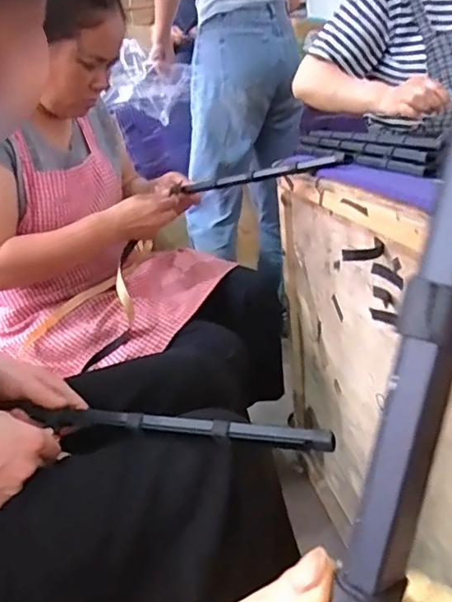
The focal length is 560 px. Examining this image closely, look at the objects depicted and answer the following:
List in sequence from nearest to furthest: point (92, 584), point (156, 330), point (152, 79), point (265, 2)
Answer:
1. point (92, 584)
2. point (156, 330)
3. point (265, 2)
4. point (152, 79)

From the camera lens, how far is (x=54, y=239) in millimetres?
941

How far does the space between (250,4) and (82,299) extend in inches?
39.33

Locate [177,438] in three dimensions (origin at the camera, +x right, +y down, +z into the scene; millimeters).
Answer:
(-43, 122, 498)

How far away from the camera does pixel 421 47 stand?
1.166 m

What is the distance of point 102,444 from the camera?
0.532 metres

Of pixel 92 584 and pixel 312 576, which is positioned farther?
pixel 92 584

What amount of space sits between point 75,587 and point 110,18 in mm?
850

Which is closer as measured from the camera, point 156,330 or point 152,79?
point 156,330

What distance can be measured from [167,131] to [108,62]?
769 millimetres

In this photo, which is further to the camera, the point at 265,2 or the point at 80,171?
the point at 265,2

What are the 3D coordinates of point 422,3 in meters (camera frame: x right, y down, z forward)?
(0.395, -0.600, 1.134)

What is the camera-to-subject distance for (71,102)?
0.995m

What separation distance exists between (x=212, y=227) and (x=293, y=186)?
0.747m

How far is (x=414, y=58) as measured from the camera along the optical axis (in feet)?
3.857

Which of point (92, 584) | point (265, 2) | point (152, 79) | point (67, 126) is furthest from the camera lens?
point (152, 79)

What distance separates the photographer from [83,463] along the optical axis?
50.9cm

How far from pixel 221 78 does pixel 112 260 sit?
2.553 ft

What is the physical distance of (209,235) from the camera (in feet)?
5.532

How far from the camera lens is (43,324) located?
984 millimetres

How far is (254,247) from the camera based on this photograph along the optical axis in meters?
1.853

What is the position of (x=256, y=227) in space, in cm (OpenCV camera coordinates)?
(10.1, -24.1, 183.4)

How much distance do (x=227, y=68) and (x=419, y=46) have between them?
582 millimetres
